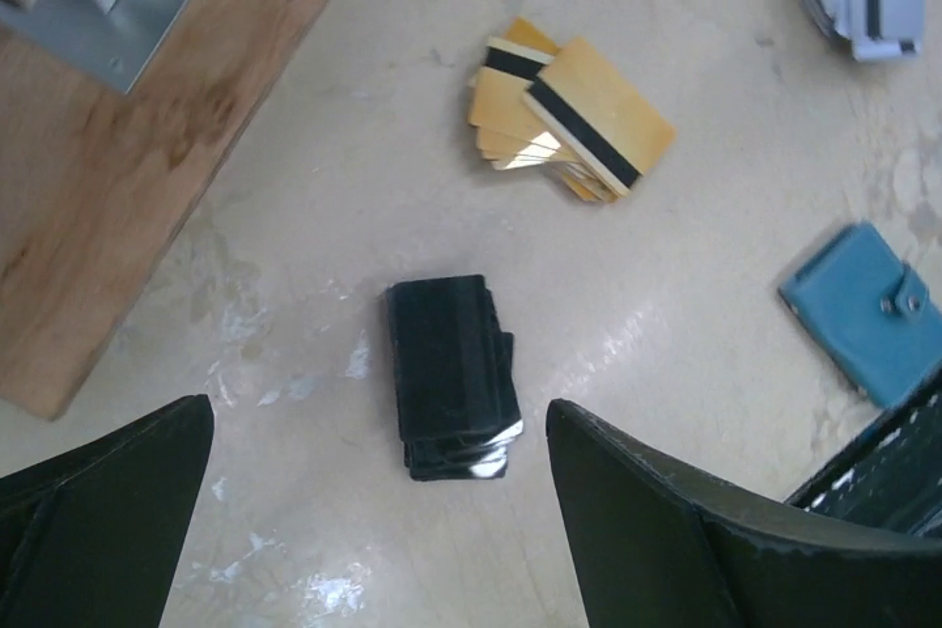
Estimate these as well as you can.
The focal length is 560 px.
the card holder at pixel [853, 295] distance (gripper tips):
14.7 inches
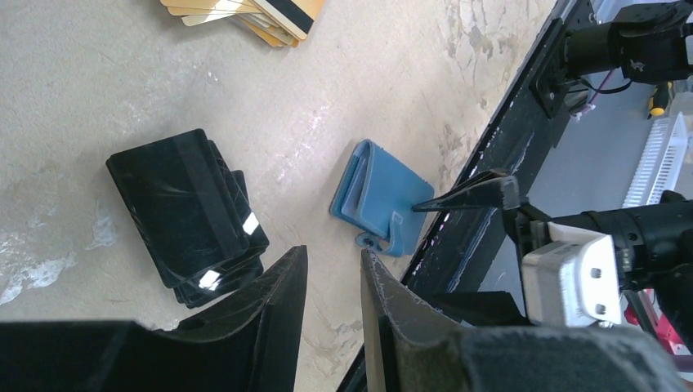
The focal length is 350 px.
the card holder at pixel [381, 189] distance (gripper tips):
7.3 inches
